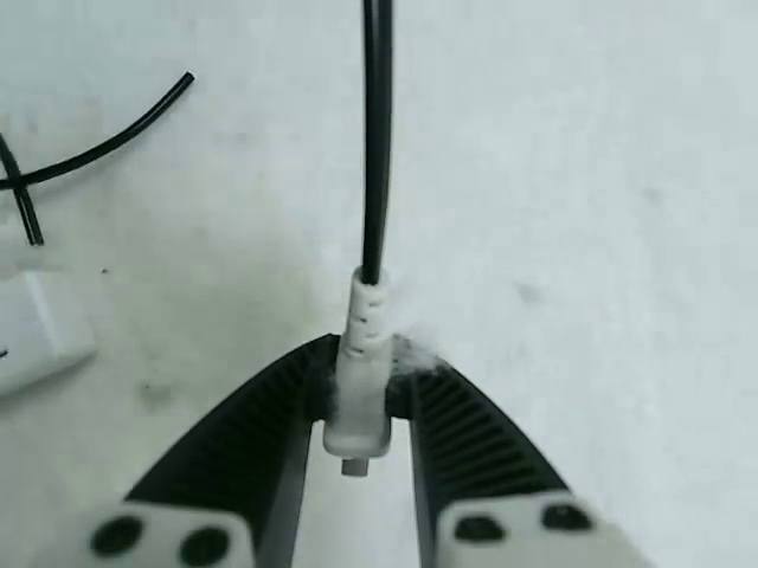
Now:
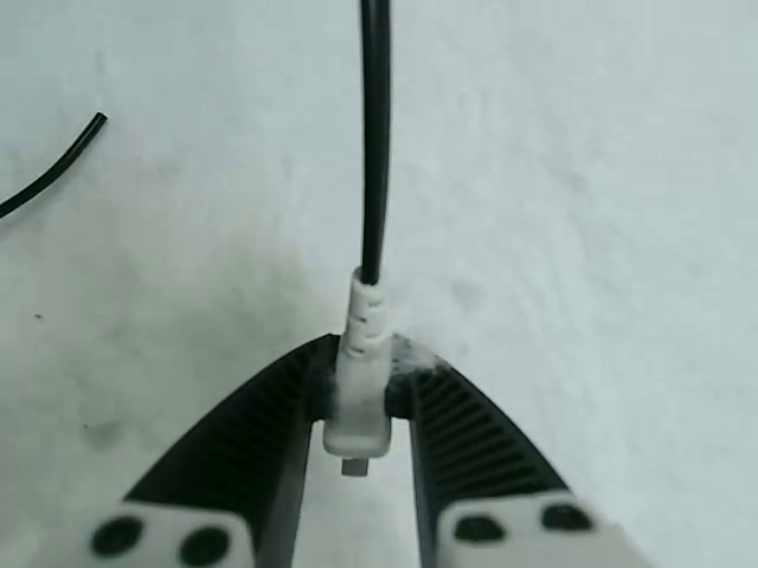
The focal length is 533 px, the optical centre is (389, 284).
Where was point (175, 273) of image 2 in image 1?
[249, 246]
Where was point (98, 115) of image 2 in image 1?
[187, 75]
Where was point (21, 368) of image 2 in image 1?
[81, 321]
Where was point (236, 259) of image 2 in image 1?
[312, 240]
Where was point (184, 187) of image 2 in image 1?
[267, 159]
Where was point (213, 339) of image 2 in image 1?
[280, 317]
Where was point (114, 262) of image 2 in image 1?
[187, 226]
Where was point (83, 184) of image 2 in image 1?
[164, 142]
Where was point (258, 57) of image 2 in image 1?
[358, 35]
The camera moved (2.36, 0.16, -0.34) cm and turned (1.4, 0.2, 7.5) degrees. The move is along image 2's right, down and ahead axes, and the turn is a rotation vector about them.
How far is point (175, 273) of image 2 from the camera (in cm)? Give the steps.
In image 1: (249, 246)
Lens distortion: small
Without the rotation = (249, 246) rotated by (-1.4, -0.2, -7.5) degrees = (244, 278)
Disparity in x = 244 - 175 = 69 px
Pixels from centre = 244 - 389 = -145 px
Depth = (focal length * move right - pixels from centre * move ahead) / disparity = (533 * 2.36 - (-145) * (-0.34)) / 69 = (1257.88 - 49.3) / 69 = 1208.58 / 69 = 17.5 cm
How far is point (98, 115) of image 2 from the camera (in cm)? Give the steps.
In image 1: (187, 75)
Lens distortion: small
Without the rotation = (187, 75) rotated by (-1.4, -0.2, -7.5) degrees = (162, 118)
Disparity in x = 162 - 98 = 64 px
Pixels from centre = 162 - 389 = -227 px
Depth = (focal length * move right - pixels from centre * move ahead) / disparity = (533 * 2.36 - (-227) * (-0.34)) / 64 = (1257.88 - 77.18) / 64 = 1180.7 / 64 = 18.4 cm
